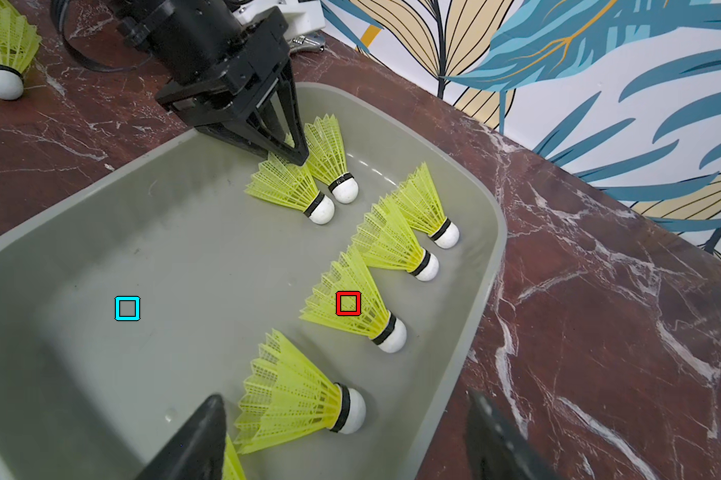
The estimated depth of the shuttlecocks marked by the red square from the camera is 252 mm.
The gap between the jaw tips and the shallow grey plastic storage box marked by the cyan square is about 219 mm.
